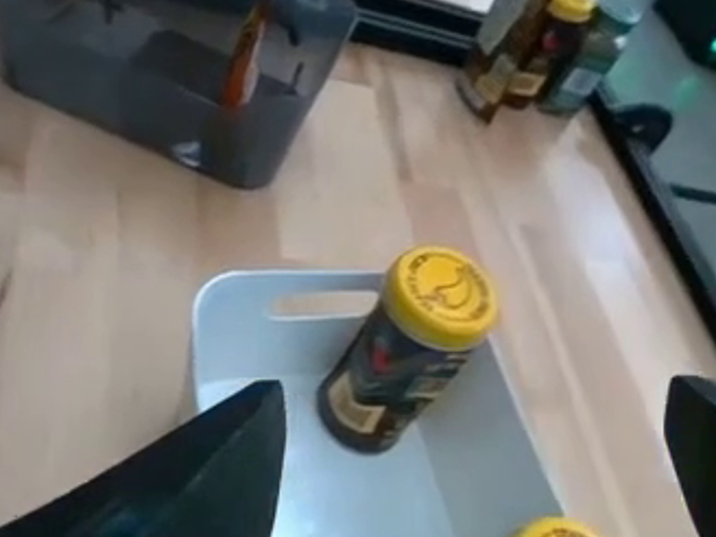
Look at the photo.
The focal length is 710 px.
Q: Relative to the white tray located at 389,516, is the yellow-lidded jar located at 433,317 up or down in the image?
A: Up
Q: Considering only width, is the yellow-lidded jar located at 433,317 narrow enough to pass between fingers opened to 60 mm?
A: Yes
